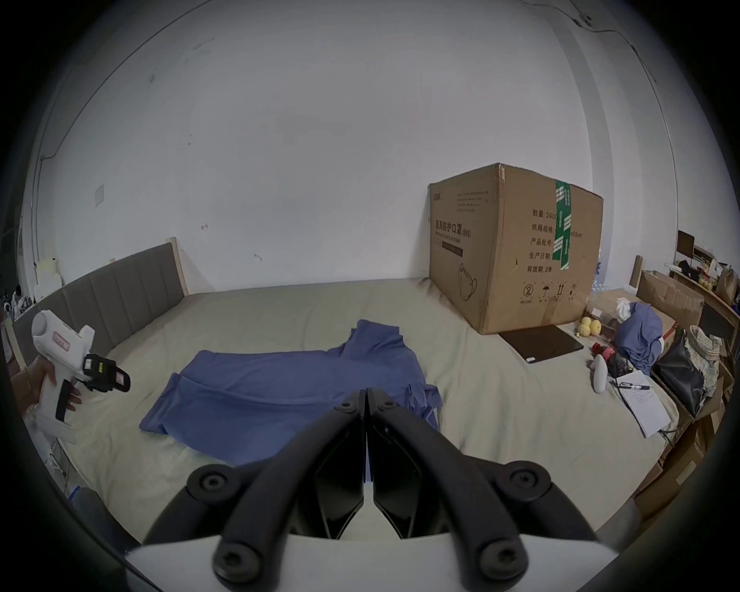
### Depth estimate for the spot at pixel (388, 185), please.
approx. 97.4 centimeters

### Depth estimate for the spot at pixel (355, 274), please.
approx. 113.3 centimeters

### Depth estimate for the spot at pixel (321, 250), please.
approx. 107.4 centimeters

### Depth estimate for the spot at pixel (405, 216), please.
approx. 103.8 centimeters

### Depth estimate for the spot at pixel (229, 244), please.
approx. 102.3 centimeters

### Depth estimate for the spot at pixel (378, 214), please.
approx. 102.7 centimeters

